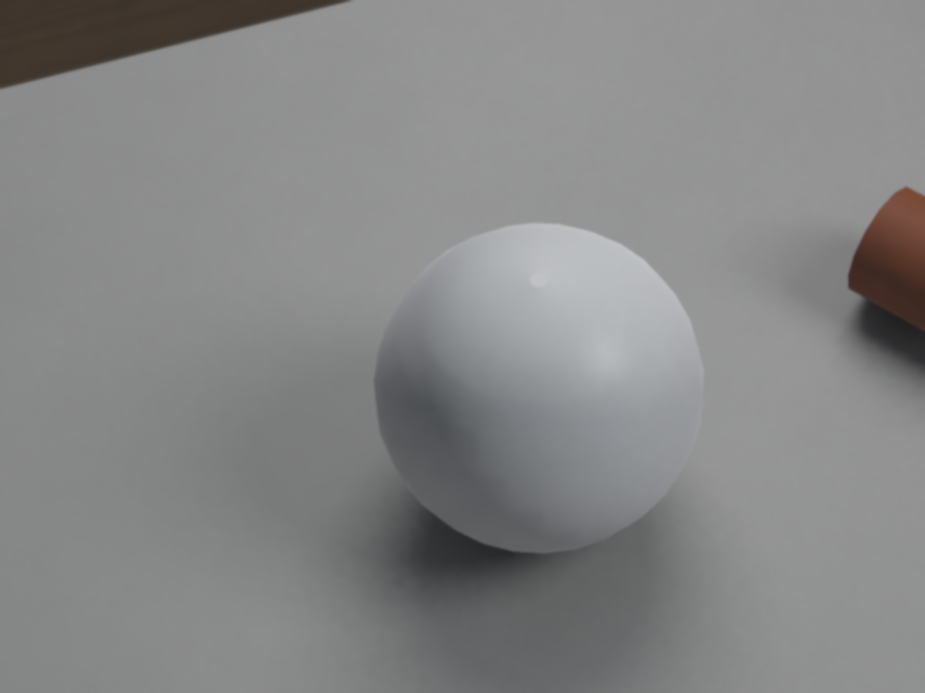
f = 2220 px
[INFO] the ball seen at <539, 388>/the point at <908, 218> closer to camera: The ball seen at <539, 388>
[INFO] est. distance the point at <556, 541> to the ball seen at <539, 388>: 0.03 m
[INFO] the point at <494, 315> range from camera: 0.39 m
